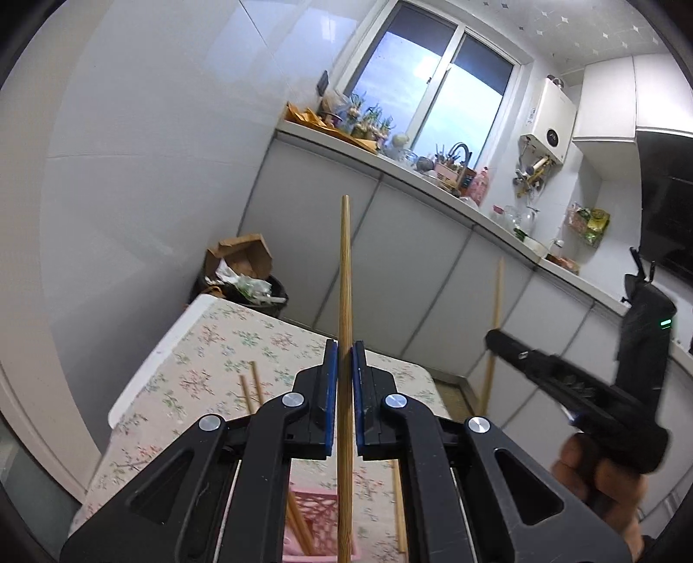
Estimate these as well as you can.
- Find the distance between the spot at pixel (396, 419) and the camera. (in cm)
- about 7.2 centimeters
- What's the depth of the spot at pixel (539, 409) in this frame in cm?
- about 70.2 centimeters
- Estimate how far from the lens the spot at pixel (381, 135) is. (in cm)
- about 132.9 centimeters
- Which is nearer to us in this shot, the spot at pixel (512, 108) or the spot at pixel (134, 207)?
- the spot at pixel (134, 207)
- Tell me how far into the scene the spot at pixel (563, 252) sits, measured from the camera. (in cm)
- about 115.9 centimeters
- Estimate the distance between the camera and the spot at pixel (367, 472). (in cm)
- about 32.5 centimeters
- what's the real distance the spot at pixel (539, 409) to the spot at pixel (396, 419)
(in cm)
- about 102.4 centimeters
